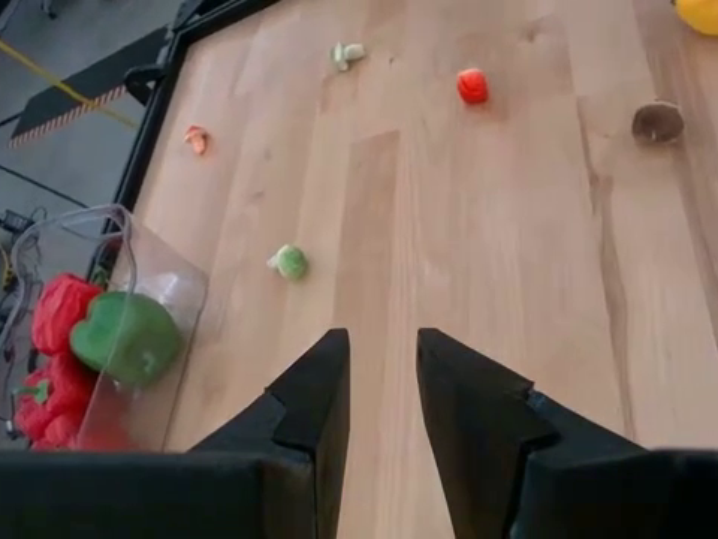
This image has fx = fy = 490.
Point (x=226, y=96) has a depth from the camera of 597 mm.
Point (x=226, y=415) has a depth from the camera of 381 mm.
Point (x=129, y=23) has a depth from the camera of 3396 mm.
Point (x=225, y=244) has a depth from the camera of 474 mm.
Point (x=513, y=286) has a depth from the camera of 321 mm.
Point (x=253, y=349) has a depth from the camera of 399 mm.
